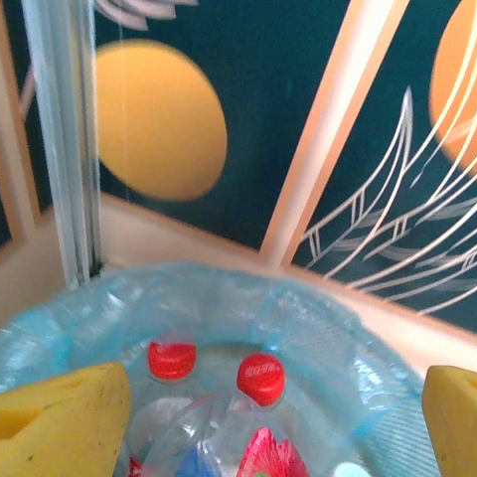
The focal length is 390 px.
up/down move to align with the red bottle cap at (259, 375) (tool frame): down: 4 inches
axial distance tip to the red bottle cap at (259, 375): 4 inches
